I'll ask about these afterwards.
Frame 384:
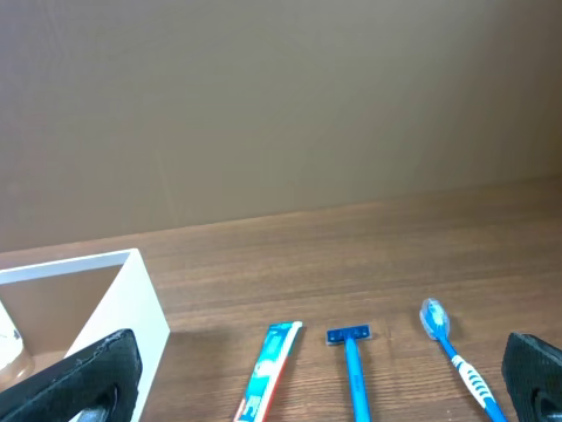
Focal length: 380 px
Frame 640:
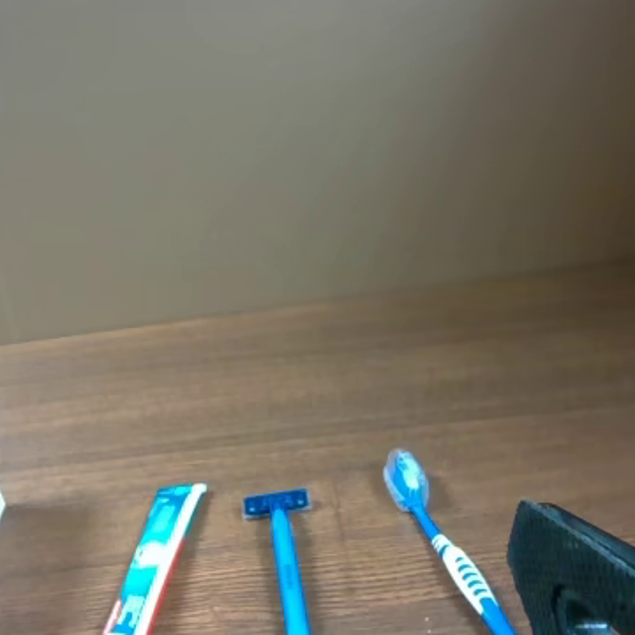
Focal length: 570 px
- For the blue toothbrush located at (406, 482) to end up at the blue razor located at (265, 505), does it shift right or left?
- left
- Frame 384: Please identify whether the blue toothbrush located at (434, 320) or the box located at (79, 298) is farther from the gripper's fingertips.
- the box
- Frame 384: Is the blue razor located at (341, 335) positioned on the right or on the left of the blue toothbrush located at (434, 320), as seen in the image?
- left
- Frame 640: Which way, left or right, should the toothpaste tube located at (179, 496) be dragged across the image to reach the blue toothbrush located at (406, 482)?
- right
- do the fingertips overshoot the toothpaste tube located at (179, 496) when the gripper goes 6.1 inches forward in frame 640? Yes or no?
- no
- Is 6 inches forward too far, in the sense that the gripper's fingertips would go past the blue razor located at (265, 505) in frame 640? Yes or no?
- no
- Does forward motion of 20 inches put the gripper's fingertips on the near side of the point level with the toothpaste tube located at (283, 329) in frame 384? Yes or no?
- no
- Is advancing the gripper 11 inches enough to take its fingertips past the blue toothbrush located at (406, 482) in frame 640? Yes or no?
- yes
